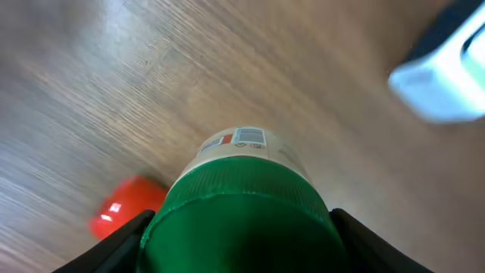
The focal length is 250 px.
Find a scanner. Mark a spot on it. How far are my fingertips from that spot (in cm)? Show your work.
Where the fingertips would meet: pixel (240, 224), depth ≈ 9.5 cm
Scanner: pixel (448, 72), depth ≈ 22.8 cm
Ahead = object depth − fingertip depth = 22.8 − 9.5 = 13.3 cm
Right of the fingertips ≈ 19.4 cm
Down from the fingertips ≈ -9.4 cm
Distance = √(ahead² + right² + down²) = √(13.3² + 19.4² + (-9.4)²) = 25.3 cm
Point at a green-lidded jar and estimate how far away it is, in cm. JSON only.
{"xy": [242, 220], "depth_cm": 7.2}
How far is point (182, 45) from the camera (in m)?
0.234
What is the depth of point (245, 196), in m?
0.070
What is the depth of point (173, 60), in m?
0.234
